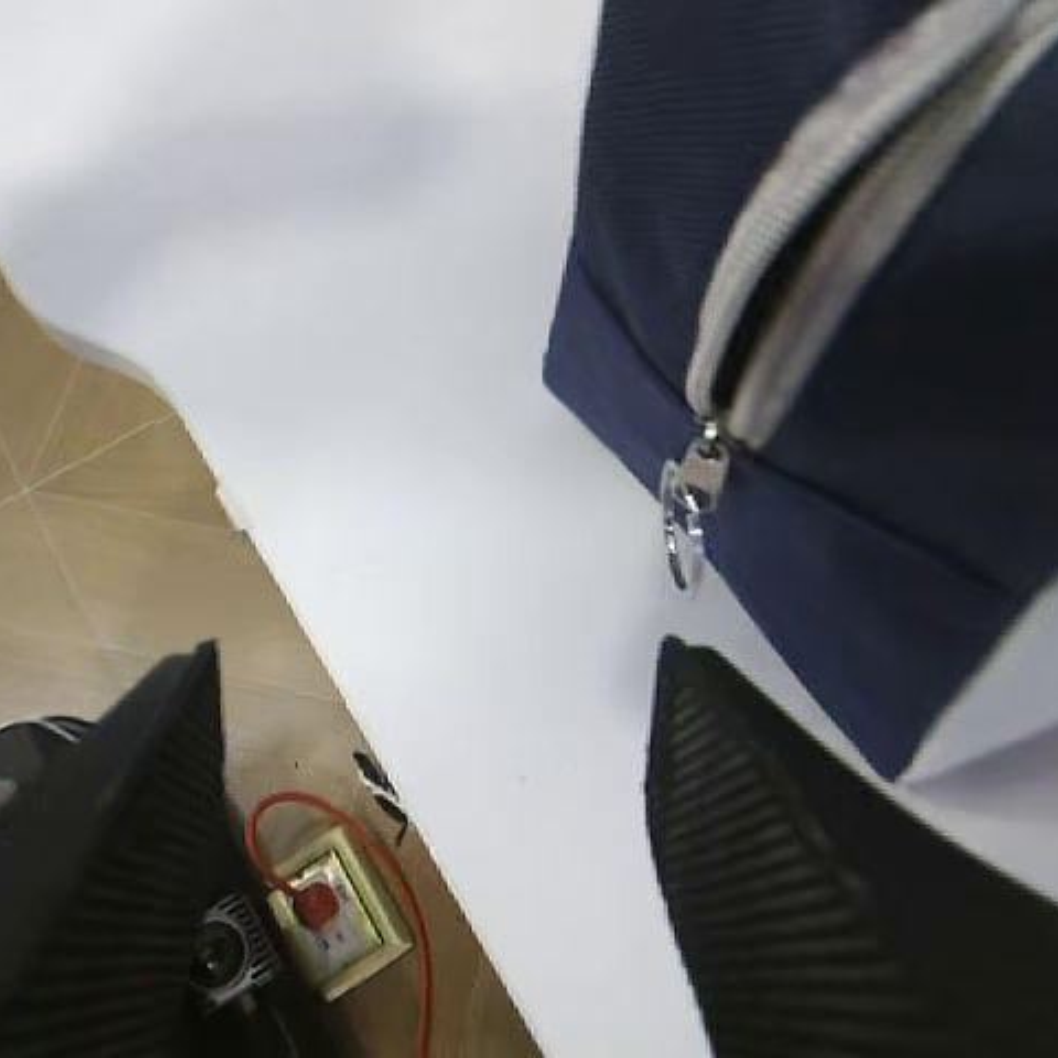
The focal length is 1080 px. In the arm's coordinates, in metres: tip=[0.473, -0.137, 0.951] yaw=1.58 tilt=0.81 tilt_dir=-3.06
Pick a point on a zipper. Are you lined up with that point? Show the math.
Zipper: at (933, 100)
Spot straight below the gripper: (467, 831)
Gap right in the image ≈ 0.061 m
Gap up in the image ≈ 0.067 m
Image right, in the arm's axes = (cos(yaw), sin(yaw)) = (cos(1.58), sin(1.58)) = (-0.009, 1.000)
Image up, in the arm's axes = (-sin(yaw), cos(yaw)) = (-1.000, -0.009)
Move = gap right × image right + gap up × image up = 0.061 × (-0.009, 1.000) + 0.067 × (-1.000, -0.009) = (-0.068, 0.060) m
Goal = tip + move = (0.473, -0.137) + (-0.068, 0.060) = (0.405, -0.077) m
Length of the move = √((-0.068)² + 0.060²) = 0.091 m
Lined up (within 0.02 m)? 0.091 ≥ 0.02, so no
